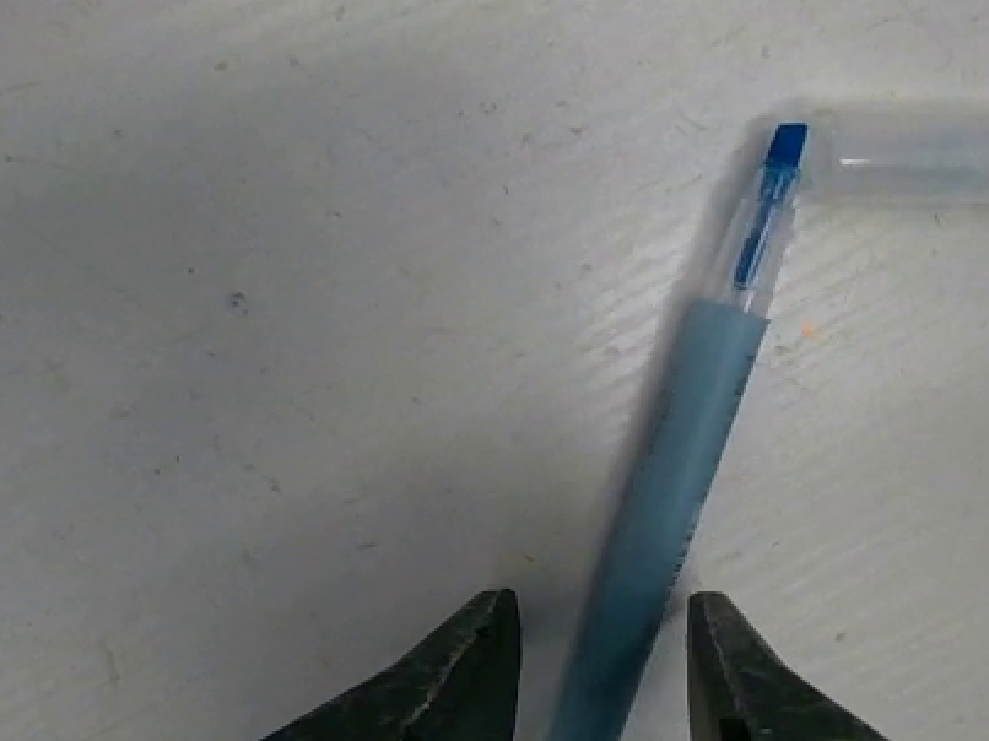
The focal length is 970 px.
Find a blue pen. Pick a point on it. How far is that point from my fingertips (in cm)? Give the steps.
Where the fingertips would meet: pixel (599, 610), depth: about 14.9 cm
Blue pen: pixel (720, 332), depth: about 14.0 cm
Forward = object depth - fingertip depth = 14.0 - 14.9 = -0.9 cm
Right of the fingertips: about 1.8 cm
Down from the fingertips: about -4.1 cm
Distance = sqrt(forward^2 + right^2 + down^2) = sqrt((-0.9)^2 + 1.8^2 + (-4.1)^2) = 4.6 cm
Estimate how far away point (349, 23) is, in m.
0.116
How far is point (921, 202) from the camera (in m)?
0.144
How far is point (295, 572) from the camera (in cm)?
14.0
